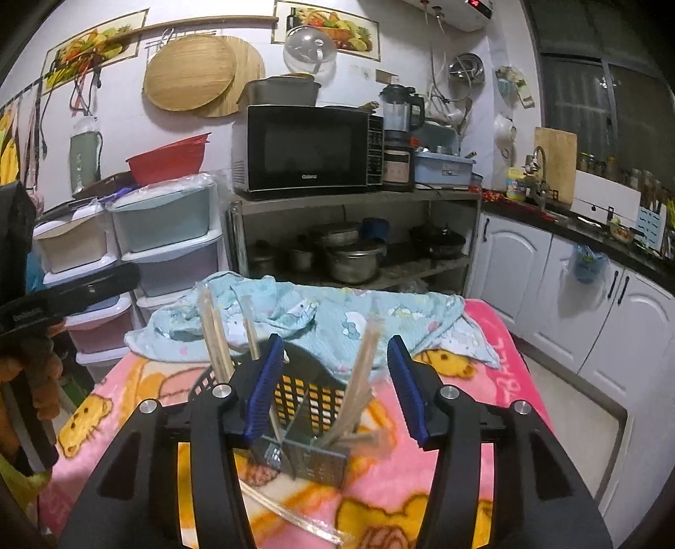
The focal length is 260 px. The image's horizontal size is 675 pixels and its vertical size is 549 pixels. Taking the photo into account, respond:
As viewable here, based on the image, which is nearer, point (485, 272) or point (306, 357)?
point (306, 357)

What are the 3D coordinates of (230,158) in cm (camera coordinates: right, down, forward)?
(-42.4, -48.6, 91.4)

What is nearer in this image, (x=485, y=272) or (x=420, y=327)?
(x=420, y=327)

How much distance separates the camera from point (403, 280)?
42.33 inches

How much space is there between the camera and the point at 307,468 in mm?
217

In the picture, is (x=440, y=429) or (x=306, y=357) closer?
(x=440, y=429)

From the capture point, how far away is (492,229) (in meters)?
1.159

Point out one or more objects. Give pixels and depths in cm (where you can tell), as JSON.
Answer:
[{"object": "microwave", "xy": [304, 148], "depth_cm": 69.3}, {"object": "blanket", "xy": [487, 479]}]

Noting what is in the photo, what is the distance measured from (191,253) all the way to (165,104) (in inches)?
24.40

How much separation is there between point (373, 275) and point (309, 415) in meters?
0.806

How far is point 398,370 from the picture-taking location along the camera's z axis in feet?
0.330

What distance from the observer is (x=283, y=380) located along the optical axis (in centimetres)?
26.4

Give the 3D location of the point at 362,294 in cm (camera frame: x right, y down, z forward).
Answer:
(6.8, 4.1, 64.8)

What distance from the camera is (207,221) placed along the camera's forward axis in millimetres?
708

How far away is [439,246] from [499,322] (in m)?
0.761

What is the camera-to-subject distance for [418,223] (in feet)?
4.909

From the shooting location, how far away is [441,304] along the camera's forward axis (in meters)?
0.558

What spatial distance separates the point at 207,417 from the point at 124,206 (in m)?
0.740
